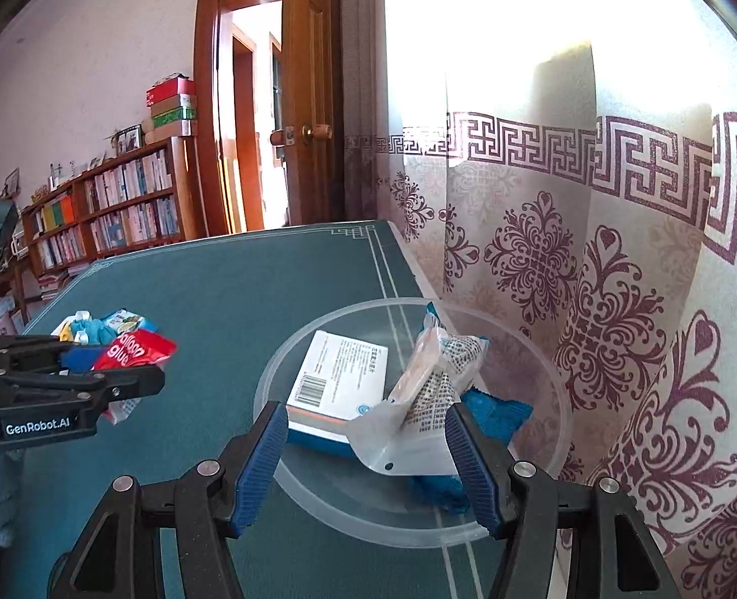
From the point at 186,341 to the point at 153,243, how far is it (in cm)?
150.0

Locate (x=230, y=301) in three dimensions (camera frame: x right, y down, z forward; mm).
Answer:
(-180, 0, 379)

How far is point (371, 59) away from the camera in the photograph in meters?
0.84

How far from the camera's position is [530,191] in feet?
0.91

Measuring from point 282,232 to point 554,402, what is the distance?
0.57 m

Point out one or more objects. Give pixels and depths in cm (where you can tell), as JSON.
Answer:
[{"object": "blue packet", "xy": [496, 412], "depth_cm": 18.8}, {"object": "clear pouch", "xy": [425, 402]}, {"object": "red packet", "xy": [137, 354], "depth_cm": 14.8}]

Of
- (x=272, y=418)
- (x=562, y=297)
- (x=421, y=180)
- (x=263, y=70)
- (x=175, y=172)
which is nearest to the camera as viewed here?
(x=272, y=418)

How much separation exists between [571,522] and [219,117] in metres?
1.84

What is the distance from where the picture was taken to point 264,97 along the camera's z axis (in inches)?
95.93

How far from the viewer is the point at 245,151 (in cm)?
231.9

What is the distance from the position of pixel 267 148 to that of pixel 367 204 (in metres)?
2.20

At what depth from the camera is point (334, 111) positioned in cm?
102.5

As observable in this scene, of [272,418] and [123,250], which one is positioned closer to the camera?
[272,418]

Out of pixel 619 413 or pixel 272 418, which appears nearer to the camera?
pixel 272 418

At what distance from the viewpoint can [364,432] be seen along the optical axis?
15.9 centimetres

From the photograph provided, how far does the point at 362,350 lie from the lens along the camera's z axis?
0.817 feet

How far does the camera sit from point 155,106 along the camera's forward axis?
1.07 meters

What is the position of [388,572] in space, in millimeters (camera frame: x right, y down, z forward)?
(12, 147, 120)
